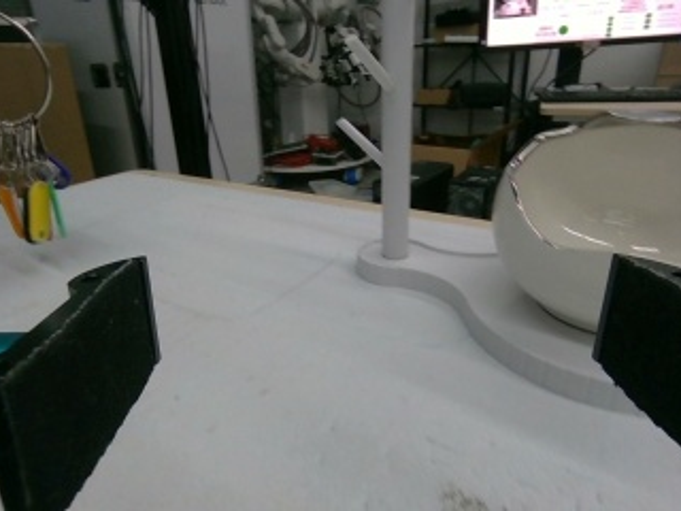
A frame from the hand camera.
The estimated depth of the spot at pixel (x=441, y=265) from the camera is 0.34 metres.
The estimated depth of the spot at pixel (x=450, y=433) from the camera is 0.21 metres.
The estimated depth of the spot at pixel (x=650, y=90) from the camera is 1.40 metres.
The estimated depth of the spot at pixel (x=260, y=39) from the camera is 2.72 metres.
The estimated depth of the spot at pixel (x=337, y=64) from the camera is 3.05 metres.
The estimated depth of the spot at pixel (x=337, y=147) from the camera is 3.27 metres.
